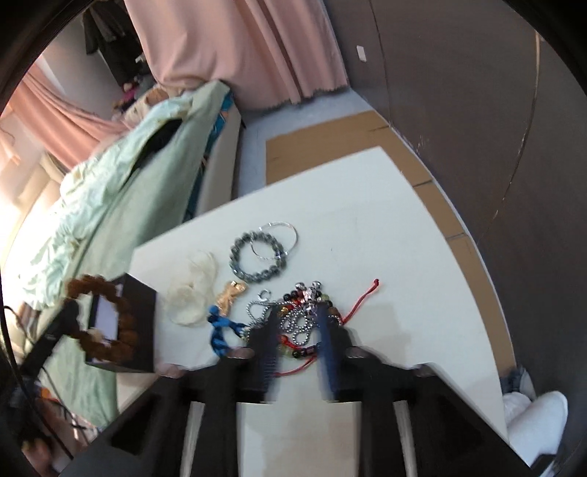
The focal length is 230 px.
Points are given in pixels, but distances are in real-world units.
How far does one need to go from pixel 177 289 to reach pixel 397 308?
0.810ft

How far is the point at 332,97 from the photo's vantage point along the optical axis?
1.29 meters

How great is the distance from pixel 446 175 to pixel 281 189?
0.66 m

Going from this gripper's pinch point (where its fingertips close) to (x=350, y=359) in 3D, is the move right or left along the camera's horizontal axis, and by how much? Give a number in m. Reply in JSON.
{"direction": "right", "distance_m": 0.018}

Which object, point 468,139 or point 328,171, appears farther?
point 468,139

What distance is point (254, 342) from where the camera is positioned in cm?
8.5

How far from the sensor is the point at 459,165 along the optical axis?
20.46 inches

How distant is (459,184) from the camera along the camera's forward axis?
557mm

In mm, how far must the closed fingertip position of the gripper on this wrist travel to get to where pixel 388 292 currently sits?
86

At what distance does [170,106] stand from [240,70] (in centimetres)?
74.5

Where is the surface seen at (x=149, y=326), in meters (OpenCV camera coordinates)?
(-0.184, 0.092, 0.228)

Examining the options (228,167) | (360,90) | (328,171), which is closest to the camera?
(328,171)

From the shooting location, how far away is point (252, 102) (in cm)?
128.8

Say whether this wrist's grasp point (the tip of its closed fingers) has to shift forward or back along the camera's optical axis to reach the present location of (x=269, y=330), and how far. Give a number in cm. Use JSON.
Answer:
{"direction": "back", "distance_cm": 3.5}

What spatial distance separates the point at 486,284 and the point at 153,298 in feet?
2.56

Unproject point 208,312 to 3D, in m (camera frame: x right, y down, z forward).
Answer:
(-0.093, 0.063, 0.221)

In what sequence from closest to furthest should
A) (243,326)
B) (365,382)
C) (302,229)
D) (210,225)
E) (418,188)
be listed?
(365,382)
(243,326)
(302,229)
(210,225)
(418,188)

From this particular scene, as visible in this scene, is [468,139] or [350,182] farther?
[468,139]

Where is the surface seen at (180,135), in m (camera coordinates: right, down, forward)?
(-0.397, -0.401, 0.622)

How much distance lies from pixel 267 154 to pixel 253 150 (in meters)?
0.14

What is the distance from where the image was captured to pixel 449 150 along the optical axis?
0.55m

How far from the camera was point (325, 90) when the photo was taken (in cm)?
133.6

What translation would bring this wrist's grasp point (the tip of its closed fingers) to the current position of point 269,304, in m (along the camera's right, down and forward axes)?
(-0.026, 0.011, 0.074)

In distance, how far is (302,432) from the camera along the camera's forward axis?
13.8cm

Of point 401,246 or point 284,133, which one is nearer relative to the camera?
point 401,246

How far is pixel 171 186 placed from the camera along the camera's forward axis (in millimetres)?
504

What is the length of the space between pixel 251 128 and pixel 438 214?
4.319ft
